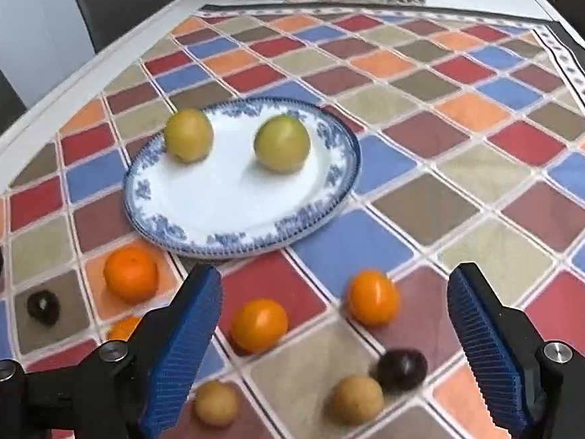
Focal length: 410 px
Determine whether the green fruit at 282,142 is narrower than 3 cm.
no
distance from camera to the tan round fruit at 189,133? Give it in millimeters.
That's 361 mm.
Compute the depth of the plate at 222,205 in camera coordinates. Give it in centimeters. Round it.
The plate at 222,205 sits about 33 cm away.
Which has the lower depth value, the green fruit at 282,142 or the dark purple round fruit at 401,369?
That would be the dark purple round fruit.
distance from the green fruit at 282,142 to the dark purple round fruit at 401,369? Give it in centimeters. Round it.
Best guess: 21 cm.
